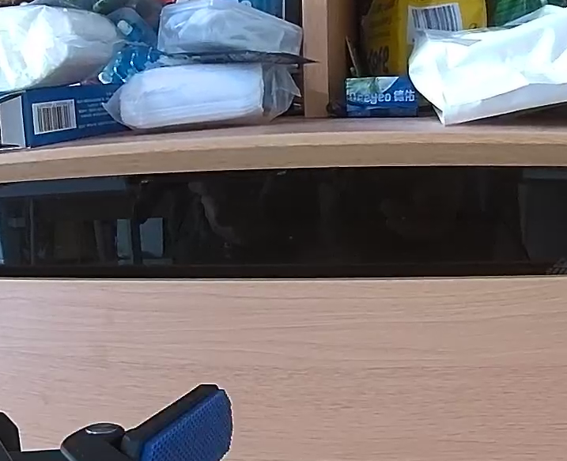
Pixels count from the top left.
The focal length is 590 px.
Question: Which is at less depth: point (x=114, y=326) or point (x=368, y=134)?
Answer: Point (x=368, y=134).

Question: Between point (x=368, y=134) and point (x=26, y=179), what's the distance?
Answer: 6.6 in.

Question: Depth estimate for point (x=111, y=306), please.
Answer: 12.2 in.

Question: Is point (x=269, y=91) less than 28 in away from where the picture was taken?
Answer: Yes.

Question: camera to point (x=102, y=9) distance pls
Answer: 12.3 in.

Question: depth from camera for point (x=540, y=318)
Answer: 10.4 in.

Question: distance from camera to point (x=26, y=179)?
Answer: 10.7 in.

